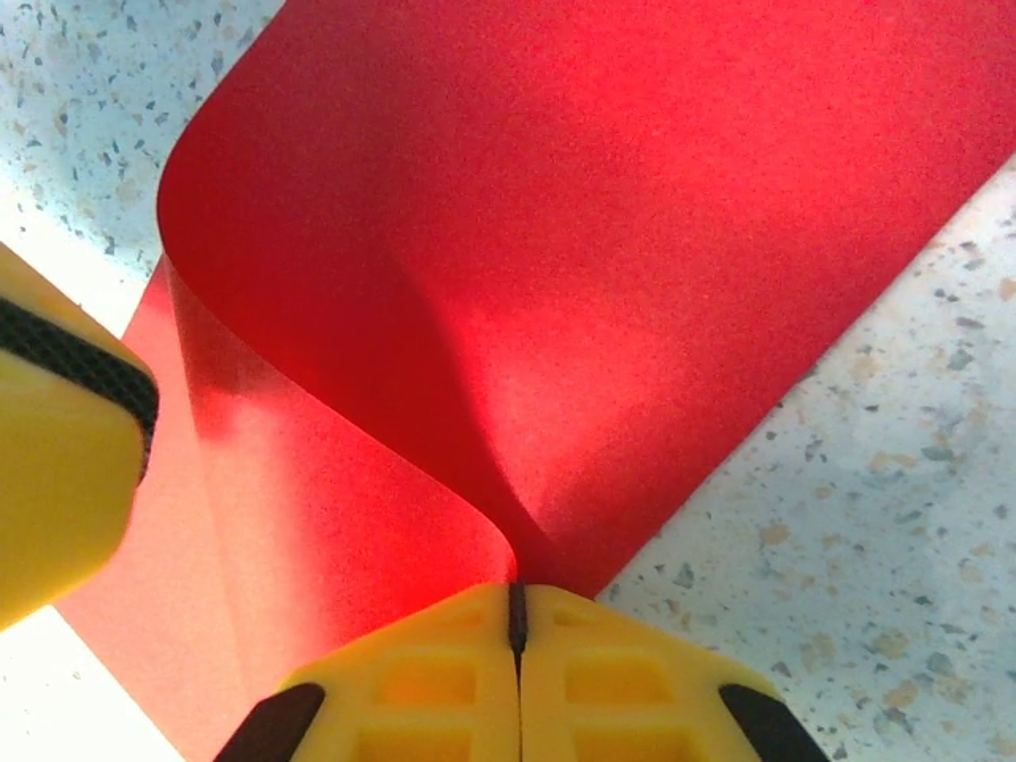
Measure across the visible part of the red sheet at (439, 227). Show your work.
True size ≈ 9.7 cm
Edges: (250, 50), (704, 476)
Size in the image = √((704 − 250)² + (476 − 50)²) = 623 px
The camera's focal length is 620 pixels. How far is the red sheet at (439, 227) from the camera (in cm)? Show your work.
Distance from the camera = focal length × true size / size in the image = 620 × 9.7 / 623 = 9.7 cm
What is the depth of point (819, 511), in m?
0.08
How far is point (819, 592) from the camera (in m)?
0.08
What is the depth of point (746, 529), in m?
0.09
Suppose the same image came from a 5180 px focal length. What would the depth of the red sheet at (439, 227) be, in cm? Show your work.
Distance from the camera = focal length × true size / size in the image = 5180 × 9.7 / 623 = 80.7 cm
